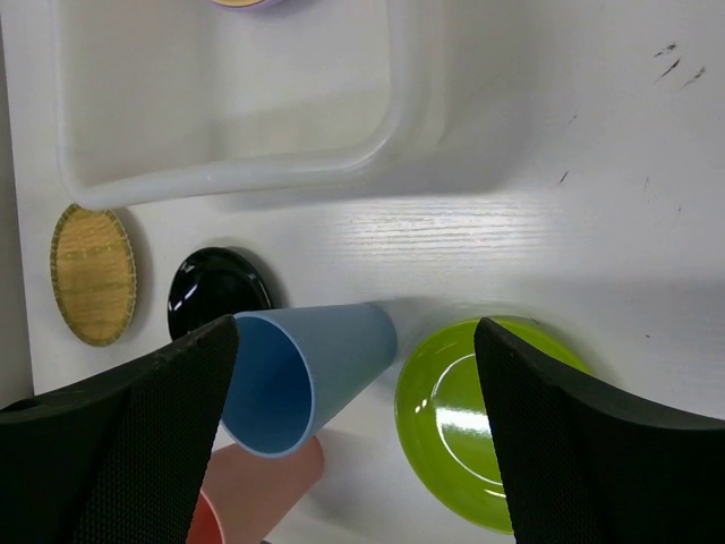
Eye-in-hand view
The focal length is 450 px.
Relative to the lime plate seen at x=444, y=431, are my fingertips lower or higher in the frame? higher
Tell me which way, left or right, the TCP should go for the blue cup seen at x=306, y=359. left
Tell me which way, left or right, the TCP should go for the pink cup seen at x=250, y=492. left
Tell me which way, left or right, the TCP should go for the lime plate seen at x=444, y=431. right
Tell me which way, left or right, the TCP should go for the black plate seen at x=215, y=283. left
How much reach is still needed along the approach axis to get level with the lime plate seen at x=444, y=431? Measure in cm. roughly 4.1 cm
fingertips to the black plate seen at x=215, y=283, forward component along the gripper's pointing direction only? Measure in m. roughly 0.187 m
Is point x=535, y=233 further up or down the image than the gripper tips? up
